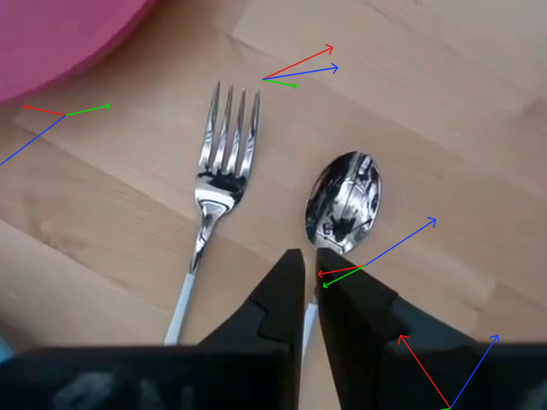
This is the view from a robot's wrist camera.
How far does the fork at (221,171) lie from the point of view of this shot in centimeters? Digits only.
18.6

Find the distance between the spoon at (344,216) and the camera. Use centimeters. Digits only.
16.9

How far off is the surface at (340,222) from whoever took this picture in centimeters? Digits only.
17.0

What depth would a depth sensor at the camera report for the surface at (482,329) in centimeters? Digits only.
18.5

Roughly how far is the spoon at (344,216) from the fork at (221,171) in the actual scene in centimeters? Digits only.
6.5

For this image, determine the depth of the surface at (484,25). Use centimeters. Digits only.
18.6

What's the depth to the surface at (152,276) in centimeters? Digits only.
18.8

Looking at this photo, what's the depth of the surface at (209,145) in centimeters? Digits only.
18.5

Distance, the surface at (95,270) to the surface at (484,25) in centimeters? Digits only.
23.5

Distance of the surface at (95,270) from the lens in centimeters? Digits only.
18.8

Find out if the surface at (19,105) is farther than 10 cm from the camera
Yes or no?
Yes

